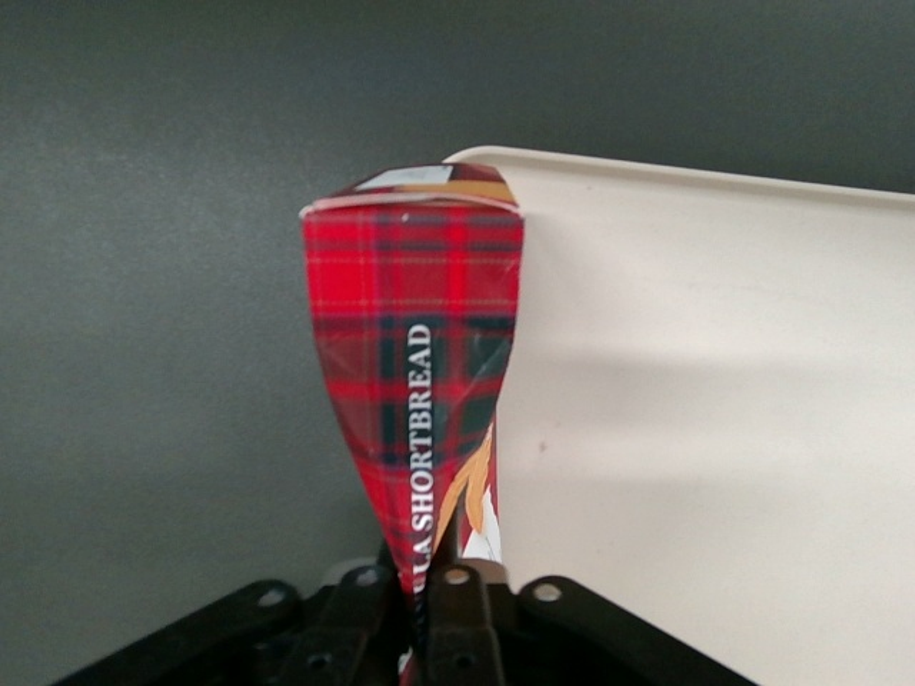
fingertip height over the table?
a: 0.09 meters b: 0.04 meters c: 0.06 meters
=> a: 0.09 meters
